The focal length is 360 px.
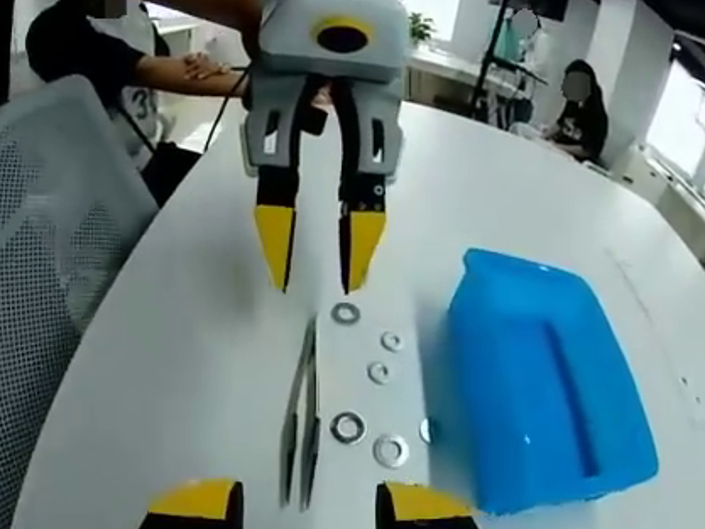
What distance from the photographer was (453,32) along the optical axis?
3205 millimetres

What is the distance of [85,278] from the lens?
0.230 metres

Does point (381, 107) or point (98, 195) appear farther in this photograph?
point (98, 195)

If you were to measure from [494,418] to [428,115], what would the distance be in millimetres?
671

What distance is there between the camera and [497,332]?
0.608ft

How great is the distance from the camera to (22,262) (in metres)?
0.173

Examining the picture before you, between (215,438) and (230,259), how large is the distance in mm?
143

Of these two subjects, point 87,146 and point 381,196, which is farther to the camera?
point 87,146

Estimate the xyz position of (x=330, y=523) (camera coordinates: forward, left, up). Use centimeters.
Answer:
(13.8, 0.8, -12.2)

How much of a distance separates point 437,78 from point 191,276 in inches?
108.31

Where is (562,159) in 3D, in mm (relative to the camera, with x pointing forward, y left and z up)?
(767, -528, 283)

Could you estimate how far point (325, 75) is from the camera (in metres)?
0.186

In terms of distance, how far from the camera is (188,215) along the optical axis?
29.9cm

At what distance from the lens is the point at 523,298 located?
262 millimetres

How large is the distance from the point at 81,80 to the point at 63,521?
31.6 centimetres

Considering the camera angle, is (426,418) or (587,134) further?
(587,134)

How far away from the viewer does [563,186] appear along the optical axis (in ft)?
1.928

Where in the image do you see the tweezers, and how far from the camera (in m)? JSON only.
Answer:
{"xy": [303, 408], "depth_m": 0.184}
